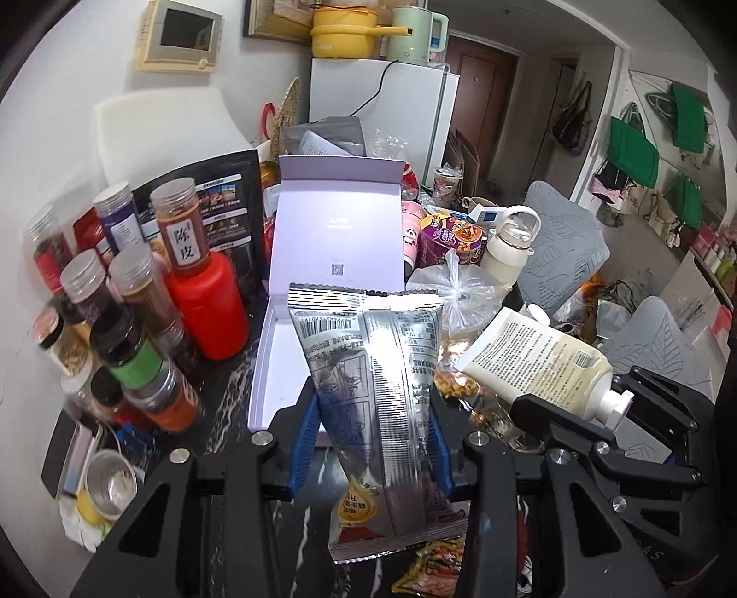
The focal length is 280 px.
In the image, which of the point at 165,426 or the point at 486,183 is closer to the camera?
the point at 165,426

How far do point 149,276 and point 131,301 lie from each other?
0.122 feet

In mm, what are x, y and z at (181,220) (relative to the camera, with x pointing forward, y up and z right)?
(262, 104, -212)

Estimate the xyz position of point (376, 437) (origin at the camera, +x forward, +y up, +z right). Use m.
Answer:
(0.089, -0.043, 0.003)

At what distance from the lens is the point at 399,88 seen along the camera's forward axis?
28.63 inches

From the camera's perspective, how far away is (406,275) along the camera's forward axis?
56.3 centimetres

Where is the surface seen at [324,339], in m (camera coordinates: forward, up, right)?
(0.104, -0.010, -0.016)

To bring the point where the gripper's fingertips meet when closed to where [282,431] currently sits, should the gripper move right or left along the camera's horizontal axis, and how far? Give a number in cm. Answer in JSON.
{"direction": "left", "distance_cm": 2.7}

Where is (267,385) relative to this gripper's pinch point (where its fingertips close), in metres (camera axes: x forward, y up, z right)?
(0.258, -0.075, -0.145)

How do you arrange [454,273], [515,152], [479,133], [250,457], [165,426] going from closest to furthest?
[250,457] < [165,426] < [454,273] < [515,152] < [479,133]

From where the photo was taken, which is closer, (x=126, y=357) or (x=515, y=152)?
(x=126, y=357)

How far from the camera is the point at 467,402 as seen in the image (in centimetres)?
39.7

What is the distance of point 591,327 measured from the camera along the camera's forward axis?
1348 mm

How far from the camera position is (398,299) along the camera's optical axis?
0.377 ft

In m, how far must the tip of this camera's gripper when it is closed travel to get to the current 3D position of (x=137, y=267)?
0.278

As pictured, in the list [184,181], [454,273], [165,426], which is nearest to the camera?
[184,181]

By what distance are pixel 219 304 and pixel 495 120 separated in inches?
157.15

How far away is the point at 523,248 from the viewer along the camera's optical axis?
51.5 cm

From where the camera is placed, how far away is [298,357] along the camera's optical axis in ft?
1.411

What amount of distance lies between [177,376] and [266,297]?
0.253 m

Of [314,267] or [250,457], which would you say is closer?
[250,457]

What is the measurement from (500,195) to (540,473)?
3586 mm

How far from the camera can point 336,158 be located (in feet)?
1.431

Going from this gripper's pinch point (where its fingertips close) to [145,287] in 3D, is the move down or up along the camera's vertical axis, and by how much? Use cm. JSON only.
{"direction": "up", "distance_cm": 6.1}

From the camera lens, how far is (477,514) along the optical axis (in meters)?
0.049

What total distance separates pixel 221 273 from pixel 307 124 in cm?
40.6

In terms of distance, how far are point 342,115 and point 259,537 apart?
1.075 metres
